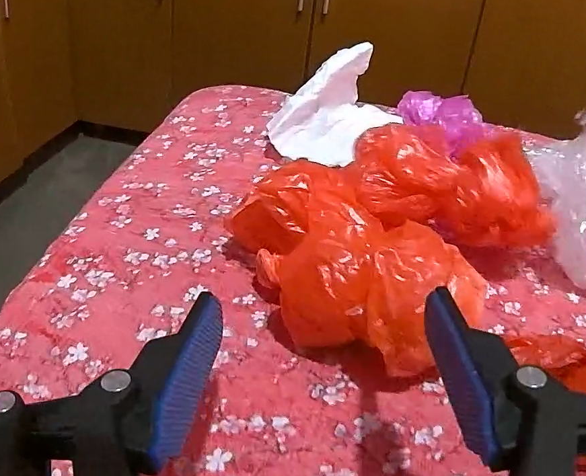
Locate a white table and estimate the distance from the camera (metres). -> not in this picture
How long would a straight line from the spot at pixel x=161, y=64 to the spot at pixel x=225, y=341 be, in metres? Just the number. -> 1.041
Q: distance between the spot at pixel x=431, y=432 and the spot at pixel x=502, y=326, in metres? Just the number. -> 0.079
